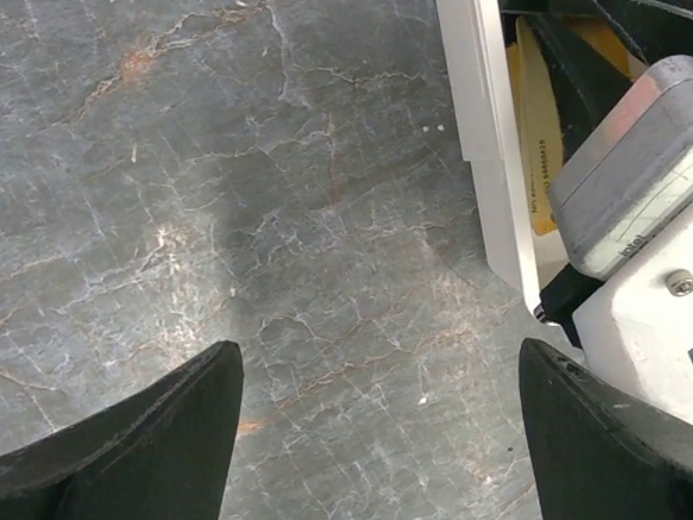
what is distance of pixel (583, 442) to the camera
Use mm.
Roughly 98 millimetres.

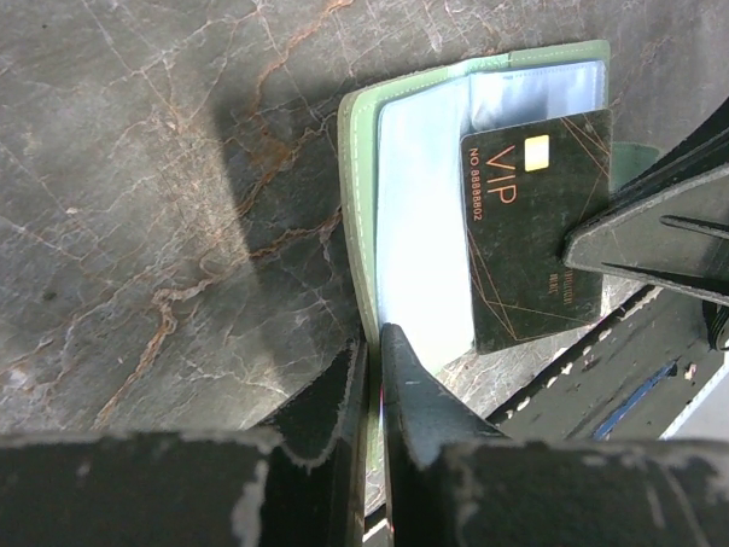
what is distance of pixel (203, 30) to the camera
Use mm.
Roughly 121 millimetres.

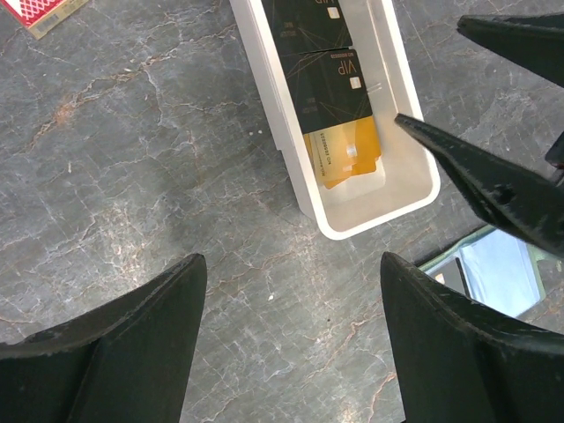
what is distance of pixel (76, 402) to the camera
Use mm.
Roughly 62 millimetres.

